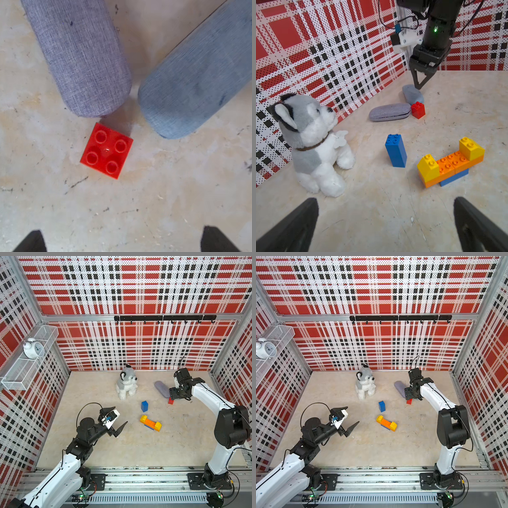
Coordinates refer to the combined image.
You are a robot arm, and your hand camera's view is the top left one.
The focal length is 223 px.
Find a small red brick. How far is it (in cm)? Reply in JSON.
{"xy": [106, 150], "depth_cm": 17.2}
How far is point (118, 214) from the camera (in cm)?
21.1
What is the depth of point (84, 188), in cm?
21.0
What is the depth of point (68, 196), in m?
0.209
